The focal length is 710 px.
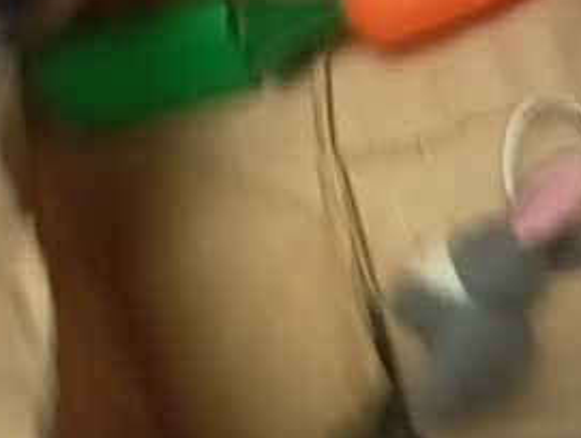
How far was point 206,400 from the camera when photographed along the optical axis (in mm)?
237

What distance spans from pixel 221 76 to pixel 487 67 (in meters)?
0.084

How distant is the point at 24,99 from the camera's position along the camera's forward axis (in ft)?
0.768

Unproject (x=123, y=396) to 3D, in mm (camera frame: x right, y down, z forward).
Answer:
(-56, 59, 239)

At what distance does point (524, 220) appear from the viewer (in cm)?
18.6

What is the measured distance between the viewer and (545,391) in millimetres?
217

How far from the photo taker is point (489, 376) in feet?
0.598

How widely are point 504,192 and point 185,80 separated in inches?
4.14

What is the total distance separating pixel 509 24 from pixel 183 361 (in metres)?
0.153

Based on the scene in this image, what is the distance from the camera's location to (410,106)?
229mm

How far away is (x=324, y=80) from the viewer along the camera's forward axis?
0.232 metres

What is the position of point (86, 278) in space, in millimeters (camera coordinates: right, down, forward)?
(-69, 20, 246)

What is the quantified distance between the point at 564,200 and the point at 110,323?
15.3 cm

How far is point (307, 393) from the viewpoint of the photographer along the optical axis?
0.753 feet

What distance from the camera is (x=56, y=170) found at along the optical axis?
0.247 m

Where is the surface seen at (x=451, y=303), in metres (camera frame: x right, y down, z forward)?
(0.043, 0.022, 0.188)

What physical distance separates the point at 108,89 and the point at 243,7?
0.049 meters

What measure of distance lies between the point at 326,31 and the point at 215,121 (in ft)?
0.153
